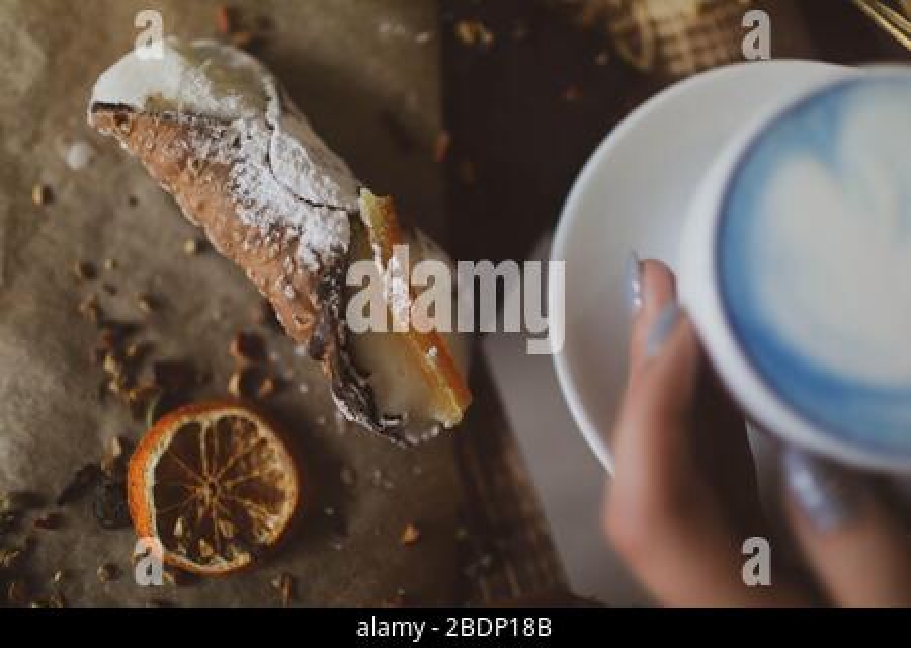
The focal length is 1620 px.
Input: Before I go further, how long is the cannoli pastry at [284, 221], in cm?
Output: about 12.0 cm
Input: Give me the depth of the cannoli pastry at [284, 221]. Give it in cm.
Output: about 40.1 cm
